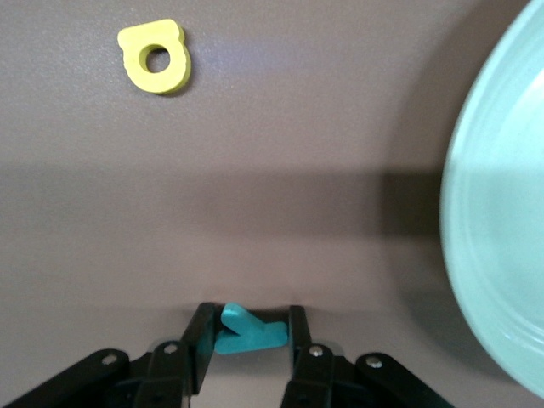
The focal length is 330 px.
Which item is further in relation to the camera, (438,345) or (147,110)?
(438,345)

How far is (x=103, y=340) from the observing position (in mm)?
160

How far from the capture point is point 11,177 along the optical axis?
14.3 cm

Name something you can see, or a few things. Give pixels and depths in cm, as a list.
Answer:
- green plate (502, 212): 13.8 cm

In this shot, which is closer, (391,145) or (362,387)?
(362,387)

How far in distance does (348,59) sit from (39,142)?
134 millimetres

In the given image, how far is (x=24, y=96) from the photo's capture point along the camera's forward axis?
13.6 cm

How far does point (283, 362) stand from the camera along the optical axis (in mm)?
162

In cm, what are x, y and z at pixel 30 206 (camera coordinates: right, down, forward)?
(-10.9, 0.0, 14.6)

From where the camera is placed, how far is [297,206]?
0.475 ft

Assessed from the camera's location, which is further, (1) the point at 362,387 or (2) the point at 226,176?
(2) the point at 226,176

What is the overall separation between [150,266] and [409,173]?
12.3cm

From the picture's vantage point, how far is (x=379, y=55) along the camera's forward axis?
0.13 m

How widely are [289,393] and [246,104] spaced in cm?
10.5

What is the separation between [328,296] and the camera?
0.15 metres

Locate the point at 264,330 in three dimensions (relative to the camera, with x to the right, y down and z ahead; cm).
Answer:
(-0.4, 5.8, 15.2)

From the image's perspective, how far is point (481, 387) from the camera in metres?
0.16

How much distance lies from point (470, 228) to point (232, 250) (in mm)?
101
